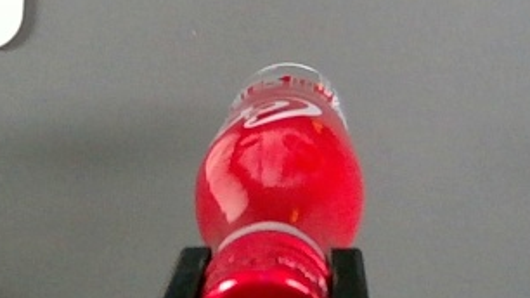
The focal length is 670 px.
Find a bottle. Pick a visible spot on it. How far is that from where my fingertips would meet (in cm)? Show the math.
Where the fingertips would meet: at (262, 285), depth ≈ 15.5 cm
Bottle: at (279, 181), depth ≈ 16.9 cm
Ahead = object depth - fingertip depth = 16.9 - 15.5 = 1.4 cm
Right of the fingertips ≈ 0.4 cm
Down from the fingertips ≈ -2.2 cm
Straight-line distance = √(ahead² + right² + down²) = √(1.4² + 0.4² + (-2.2)²) = 2.6 cm
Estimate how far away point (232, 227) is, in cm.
16.2
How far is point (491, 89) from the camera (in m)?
0.629
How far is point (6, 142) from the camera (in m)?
0.619
